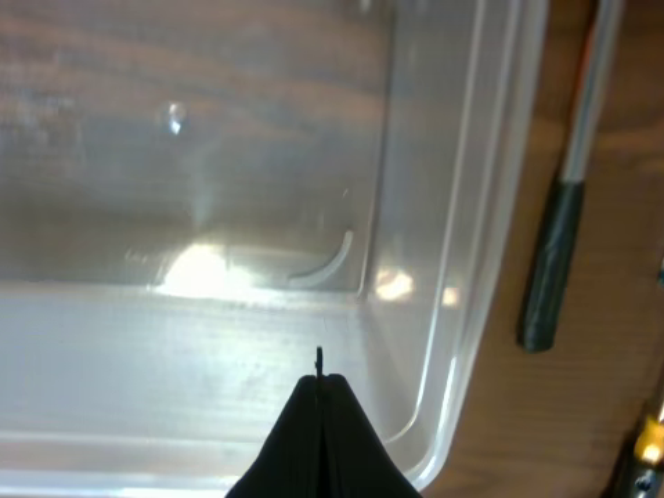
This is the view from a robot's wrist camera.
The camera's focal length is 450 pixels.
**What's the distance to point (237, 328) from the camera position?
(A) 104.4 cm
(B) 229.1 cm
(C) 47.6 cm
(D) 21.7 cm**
D

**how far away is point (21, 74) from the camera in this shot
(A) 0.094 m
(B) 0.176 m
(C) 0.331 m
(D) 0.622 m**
B

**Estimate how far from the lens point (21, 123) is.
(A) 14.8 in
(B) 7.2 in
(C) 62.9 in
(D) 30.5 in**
B

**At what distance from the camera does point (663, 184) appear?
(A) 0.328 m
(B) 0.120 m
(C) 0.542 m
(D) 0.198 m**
D

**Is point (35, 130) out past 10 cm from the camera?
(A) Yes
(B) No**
A

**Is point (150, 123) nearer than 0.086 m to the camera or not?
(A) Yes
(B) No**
B

